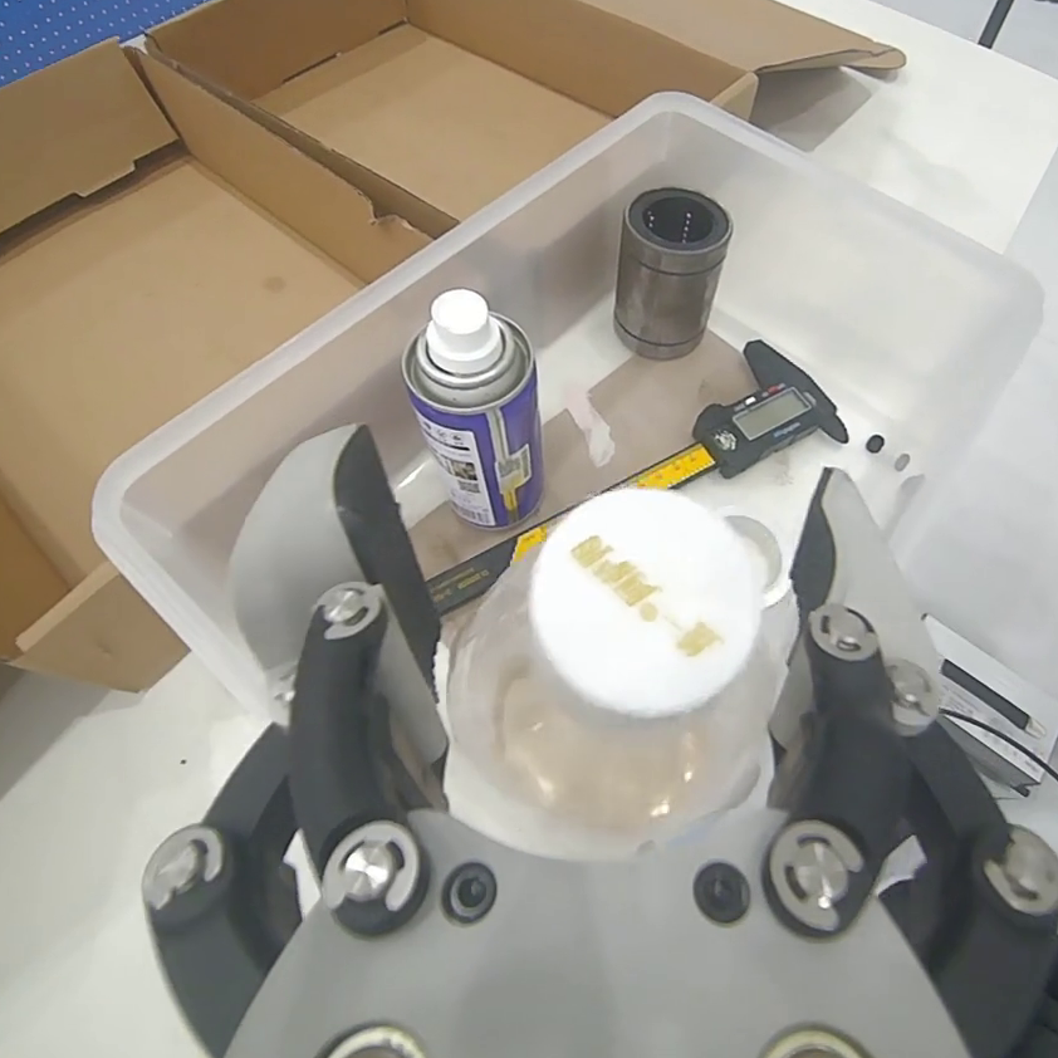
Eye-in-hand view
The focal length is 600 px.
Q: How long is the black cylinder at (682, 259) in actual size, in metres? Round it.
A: Maybe 0.08 metres.
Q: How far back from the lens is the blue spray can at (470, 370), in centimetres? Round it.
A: Around 19 centimetres.
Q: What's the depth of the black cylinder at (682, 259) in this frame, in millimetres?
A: I'd say 269 millimetres.
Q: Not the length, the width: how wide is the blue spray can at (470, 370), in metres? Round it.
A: I'd put it at 0.04 metres.
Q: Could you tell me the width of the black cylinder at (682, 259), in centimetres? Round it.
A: Around 5 centimetres across.
